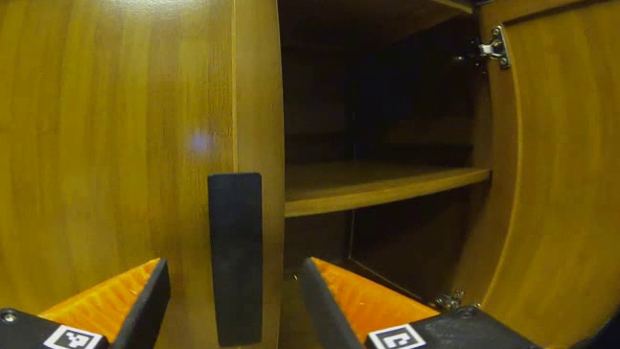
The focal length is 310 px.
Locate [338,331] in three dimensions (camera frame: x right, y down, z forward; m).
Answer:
(0.013, 0.061, 0.092)

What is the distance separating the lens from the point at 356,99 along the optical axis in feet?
1.918

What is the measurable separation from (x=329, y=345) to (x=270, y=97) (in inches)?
6.07

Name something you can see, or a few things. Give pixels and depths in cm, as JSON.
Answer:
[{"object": "inner shelf", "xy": [379, 186], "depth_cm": 27.4}]

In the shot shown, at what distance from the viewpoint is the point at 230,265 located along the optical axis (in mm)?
148

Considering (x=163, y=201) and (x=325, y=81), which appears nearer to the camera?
(x=163, y=201)

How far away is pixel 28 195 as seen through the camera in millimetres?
125

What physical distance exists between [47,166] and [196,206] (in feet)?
0.314

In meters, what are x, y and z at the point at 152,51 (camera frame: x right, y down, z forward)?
(-0.089, -0.080, 0.146)

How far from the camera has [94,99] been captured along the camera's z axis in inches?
5.37

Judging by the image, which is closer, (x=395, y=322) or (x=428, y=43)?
(x=395, y=322)

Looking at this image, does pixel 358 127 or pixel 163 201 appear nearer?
pixel 163 201

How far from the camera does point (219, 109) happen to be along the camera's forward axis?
0.169m

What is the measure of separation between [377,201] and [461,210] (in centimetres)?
19.2

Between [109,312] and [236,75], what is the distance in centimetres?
15.6

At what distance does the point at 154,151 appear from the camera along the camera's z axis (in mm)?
157

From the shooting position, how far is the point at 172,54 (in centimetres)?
15.2

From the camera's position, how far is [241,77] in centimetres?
17.1
